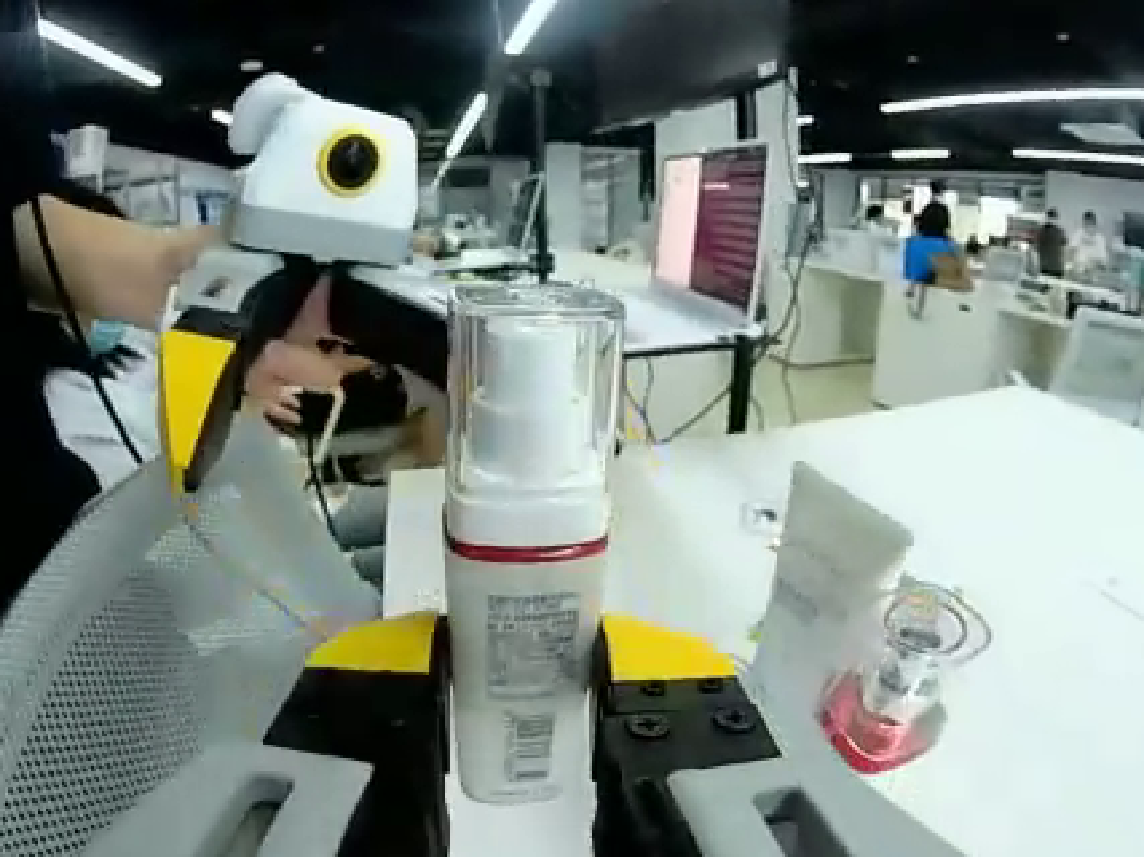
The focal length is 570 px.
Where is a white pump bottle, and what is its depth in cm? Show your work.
Pixel: (523, 587)
Endpoints: (445, 542), (605, 546)
Size in the image = √((605 − 445)² + (546 − 542)²) = 160 px
Real size ≈ 2.8 cm
Distance = focal length × real size ÷ size in the image = 570 × 2.8 ÷ 160 = 10.0 cm
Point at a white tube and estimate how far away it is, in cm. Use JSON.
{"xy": [823, 566], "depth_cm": 16.6}
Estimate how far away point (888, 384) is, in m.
2.659
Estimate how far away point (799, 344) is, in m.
3.526
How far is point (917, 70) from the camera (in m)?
3.782
